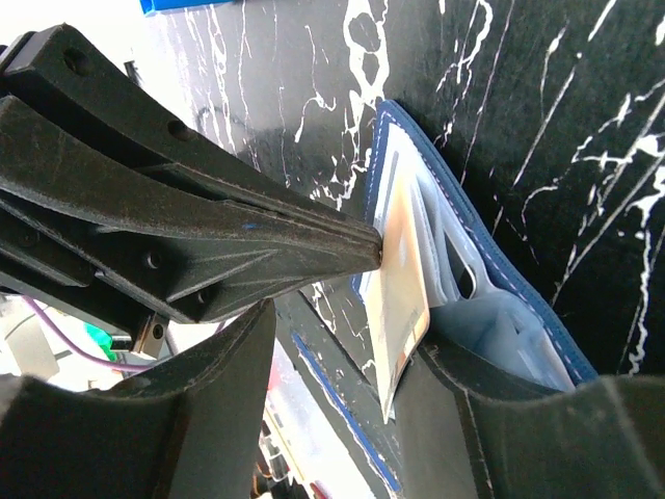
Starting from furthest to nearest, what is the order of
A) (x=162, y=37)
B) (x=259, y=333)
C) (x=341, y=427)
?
1. (x=162, y=37)
2. (x=341, y=427)
3. (x=259, y=333)

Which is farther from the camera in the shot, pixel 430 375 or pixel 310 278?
pixel 310 278

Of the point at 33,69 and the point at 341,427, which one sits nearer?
the point at 33,69

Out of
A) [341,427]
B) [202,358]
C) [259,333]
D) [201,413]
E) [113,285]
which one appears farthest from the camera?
[341,427]

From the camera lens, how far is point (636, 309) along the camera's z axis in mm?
87

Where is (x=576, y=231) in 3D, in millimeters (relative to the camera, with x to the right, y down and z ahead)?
(56, -5, 93)

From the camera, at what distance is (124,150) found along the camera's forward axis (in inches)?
4.83

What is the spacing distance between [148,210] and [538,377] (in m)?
0.116

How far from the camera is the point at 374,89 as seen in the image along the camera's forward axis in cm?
13.7

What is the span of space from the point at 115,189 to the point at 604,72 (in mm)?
119

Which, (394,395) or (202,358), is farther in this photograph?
(394,395)

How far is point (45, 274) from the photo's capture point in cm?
12.2

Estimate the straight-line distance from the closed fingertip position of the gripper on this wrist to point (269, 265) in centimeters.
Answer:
2.8

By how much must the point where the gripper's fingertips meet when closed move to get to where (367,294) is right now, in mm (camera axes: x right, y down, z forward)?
(17, -1, 33)

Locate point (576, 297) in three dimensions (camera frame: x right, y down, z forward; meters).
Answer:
(0.059, 0.011, 0.099)

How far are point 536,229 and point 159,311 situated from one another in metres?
0.134

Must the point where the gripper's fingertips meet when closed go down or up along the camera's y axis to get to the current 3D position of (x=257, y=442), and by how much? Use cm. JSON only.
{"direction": "down", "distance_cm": 3.4}

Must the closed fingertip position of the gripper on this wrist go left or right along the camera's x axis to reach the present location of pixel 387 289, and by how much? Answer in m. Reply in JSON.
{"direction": "right", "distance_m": 0.021}

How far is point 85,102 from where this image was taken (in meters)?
0.114

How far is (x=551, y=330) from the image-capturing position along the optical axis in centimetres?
9.8

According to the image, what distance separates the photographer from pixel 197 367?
0.273 ft

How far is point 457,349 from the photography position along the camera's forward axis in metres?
0.094

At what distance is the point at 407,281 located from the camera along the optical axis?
0.414 ft

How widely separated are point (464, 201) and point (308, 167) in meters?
0.108

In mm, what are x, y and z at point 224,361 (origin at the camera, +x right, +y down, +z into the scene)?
(-23, 23, 87)

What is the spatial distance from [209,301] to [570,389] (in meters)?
0.129
